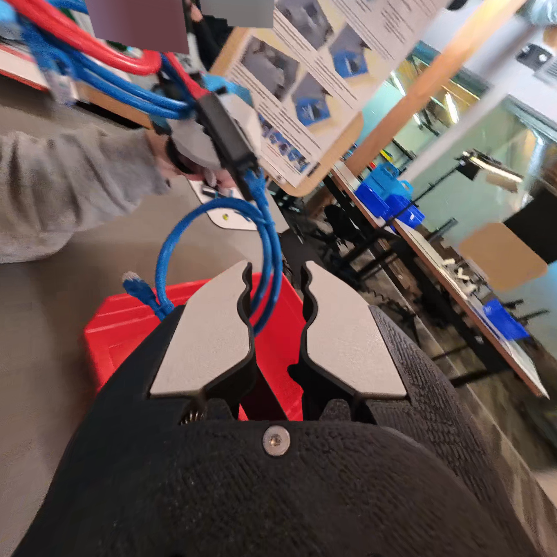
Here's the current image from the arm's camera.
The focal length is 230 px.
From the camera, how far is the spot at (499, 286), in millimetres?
It's about 1261 mm away.
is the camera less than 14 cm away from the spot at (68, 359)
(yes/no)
No.
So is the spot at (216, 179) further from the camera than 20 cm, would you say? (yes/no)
Yes.
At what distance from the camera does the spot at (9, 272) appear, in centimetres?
I'd estimate 27.3 cm.
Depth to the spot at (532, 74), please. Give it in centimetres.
266.0 cm.
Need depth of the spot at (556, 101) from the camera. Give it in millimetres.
The camera is 2552 mm from the spot at (556, 101).
